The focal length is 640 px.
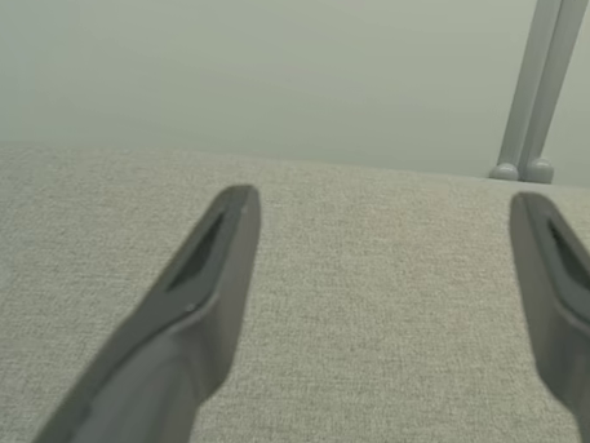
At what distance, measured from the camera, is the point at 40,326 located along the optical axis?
0.306 m

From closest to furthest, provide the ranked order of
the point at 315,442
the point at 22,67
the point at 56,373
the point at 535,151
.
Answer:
the point at 315,442, the point at 56,373, the point at 22,67, the point at 535,151

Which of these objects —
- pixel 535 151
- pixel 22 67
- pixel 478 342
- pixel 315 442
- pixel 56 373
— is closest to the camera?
pixel 315 442

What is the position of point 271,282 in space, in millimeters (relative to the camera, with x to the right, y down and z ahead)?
(-12, 32, 339)

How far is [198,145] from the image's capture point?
2.455 feet

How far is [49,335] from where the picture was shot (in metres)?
0.301

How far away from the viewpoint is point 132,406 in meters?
0.071

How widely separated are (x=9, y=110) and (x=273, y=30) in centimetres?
30.3

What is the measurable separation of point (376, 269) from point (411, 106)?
1.392 ft

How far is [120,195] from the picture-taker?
40.7 cm

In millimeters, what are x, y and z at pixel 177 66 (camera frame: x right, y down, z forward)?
(-129, -173, 700)

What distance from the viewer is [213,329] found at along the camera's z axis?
84 mm

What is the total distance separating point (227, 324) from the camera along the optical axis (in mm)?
87

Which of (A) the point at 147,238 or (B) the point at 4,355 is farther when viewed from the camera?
(A) the point at 147,238

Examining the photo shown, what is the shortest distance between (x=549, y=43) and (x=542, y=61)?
23 mm

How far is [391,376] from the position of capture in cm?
28.7

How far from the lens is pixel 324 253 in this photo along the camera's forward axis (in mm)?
365

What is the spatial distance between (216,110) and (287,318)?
0.456m

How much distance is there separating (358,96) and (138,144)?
26.0cm

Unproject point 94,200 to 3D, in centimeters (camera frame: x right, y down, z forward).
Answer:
(-12.3, -1.4, 40.3)

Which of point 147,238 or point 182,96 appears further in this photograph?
point 182,96

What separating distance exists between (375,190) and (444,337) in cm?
15.4

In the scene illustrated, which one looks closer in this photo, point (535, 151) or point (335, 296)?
point (335, 296)
